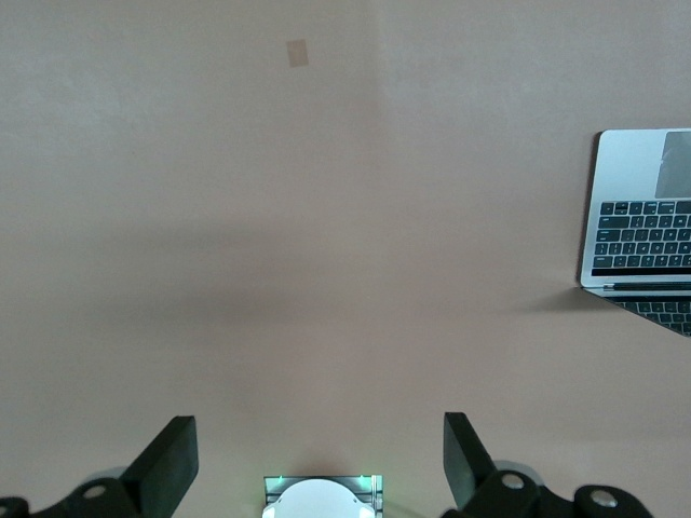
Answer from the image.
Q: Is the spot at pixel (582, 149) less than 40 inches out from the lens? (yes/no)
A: yes
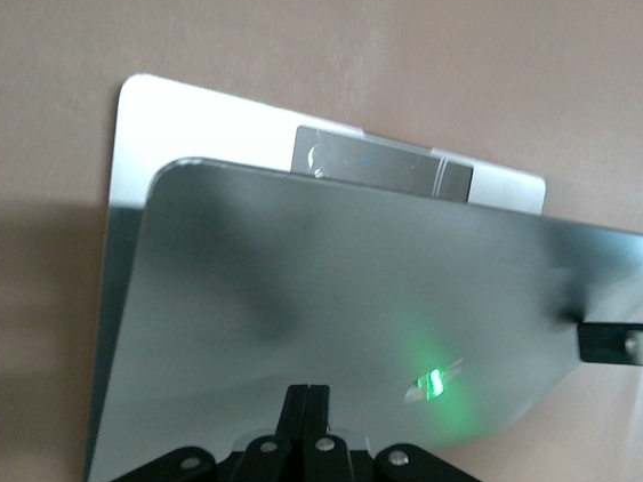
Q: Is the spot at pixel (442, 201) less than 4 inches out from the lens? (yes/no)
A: no
